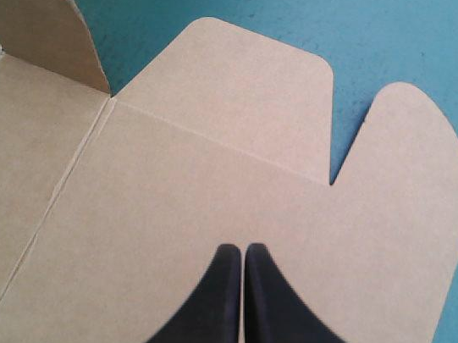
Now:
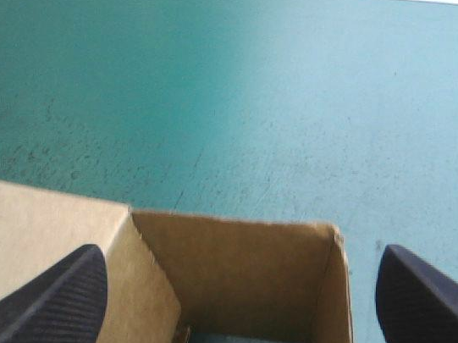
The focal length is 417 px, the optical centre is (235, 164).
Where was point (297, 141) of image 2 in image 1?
[346, 76]
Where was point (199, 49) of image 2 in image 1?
out of view
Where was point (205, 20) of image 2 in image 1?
out of view
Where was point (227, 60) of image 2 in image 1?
out of view
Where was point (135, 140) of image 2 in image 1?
[132, 38]
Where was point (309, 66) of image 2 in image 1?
out of view
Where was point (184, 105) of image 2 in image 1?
out of view
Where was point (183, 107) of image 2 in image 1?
out of view
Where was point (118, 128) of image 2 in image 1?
[111, 16]
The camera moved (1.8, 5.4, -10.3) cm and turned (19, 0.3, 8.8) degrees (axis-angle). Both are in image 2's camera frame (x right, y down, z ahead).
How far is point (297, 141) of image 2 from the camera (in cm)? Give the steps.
Same point in image 1: (346, 76)
Lens distortion: small
Without the rotation = (346, 76) rotated by (-19, -0.3, -8.8) degrees = (338, 200)
Parallax in y = 200 - 141 = 59 px
Pixels from centre = 200 - 164 = 36 px
Depth = (focal length * move down - pixels from centre * move ahead) / parallax = (417 * 5.4 - 36 * (-10.3)) / 59 = (2251.8 - (-370.8)) / 59 = 2622.6 / 59 = 44.5 cm
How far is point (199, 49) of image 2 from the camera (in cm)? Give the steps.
Same point in image 1: out of view, so can't triangulate
Estimated depth ~ 53.6 cm
